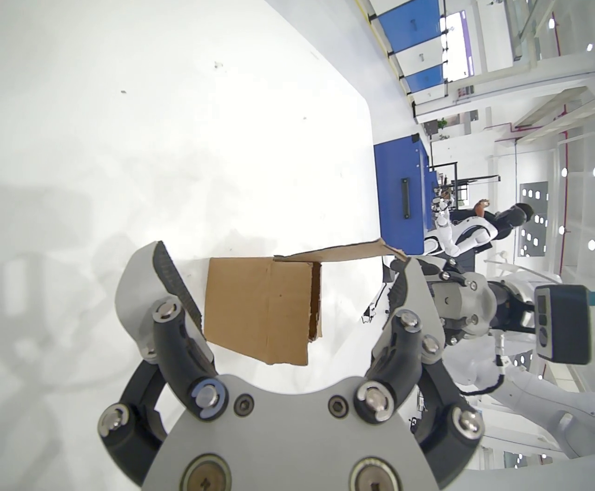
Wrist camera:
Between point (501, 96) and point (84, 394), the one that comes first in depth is point (84, 394).
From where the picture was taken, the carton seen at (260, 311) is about 7 inches away.
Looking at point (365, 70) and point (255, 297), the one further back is point (365, 70).
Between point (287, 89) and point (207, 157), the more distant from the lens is point (287, 89).
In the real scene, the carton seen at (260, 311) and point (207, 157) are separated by 6 inches, point to point.
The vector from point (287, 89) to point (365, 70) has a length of 137 inches.
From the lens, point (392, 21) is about 128 inches away.
